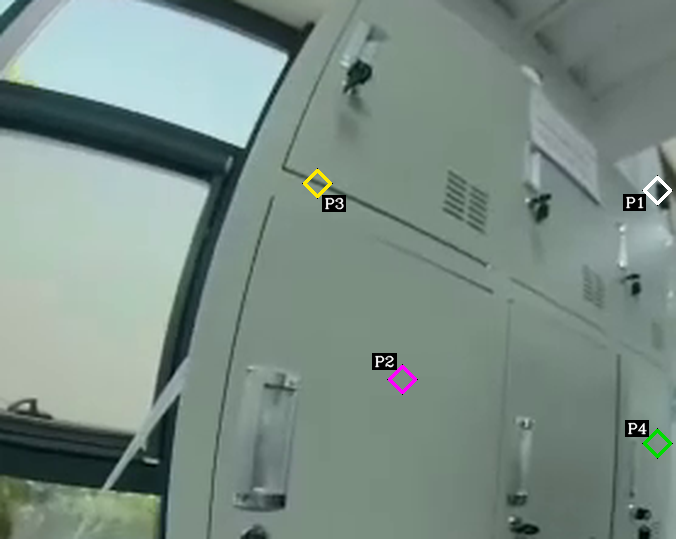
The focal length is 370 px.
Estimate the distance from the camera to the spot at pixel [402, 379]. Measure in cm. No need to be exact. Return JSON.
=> {"estimate_cm": 33}
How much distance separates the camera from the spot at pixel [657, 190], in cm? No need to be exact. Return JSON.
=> {"estimate_cm": 205}
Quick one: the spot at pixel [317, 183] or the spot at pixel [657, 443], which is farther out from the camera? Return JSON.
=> {"estimate": "spot at pixel [657, 443]"}
